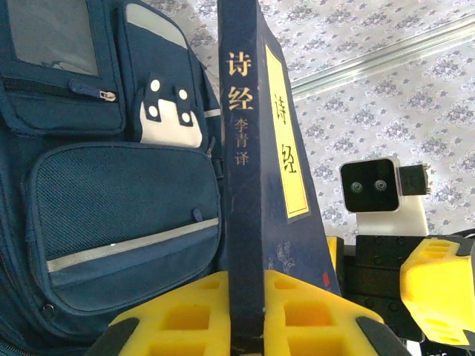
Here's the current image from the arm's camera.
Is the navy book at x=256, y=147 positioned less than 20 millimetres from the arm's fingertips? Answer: No.
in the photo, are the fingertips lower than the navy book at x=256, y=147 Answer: Yes.
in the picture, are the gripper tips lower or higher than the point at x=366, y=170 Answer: Lower.
